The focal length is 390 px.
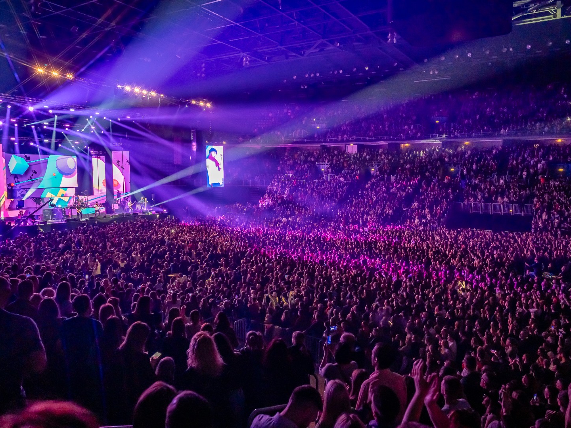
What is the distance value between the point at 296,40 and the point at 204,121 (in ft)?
40.2

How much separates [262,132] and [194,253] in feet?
78.8

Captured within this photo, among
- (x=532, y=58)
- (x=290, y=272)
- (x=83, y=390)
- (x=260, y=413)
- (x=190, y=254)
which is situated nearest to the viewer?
(x=260, y=413)

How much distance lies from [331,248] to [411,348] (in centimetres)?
738

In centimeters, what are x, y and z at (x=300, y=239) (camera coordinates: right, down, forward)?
(53, 90, 1374)

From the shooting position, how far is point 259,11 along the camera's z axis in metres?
12.7

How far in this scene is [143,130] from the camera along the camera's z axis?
82.2 feet

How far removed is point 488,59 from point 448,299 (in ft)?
54.9

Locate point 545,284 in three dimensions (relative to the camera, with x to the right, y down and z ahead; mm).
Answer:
(5756, 1559, 8783)

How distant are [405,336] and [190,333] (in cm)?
351

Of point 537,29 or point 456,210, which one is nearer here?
point 537,29

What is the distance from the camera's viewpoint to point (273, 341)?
3.21 metres

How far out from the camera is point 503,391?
3576 mm

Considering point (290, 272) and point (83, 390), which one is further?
point (290, 272)

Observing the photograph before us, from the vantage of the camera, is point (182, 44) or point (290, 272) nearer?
point (290, 272)

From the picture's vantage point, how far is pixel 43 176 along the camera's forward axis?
21.0 meters

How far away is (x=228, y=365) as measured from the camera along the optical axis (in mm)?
2974

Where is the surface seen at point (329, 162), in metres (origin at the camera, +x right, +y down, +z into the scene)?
(3.44, -4.03, 30.74)

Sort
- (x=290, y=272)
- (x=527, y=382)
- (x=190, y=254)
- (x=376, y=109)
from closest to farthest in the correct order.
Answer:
(x=527, y=382) < (x=290, y=272) < (x=190, y=254) < (x=376, y=109)

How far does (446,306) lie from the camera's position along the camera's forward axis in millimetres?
7443

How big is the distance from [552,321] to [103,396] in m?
7.25

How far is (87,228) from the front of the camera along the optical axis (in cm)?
1537

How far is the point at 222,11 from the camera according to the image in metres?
12.3
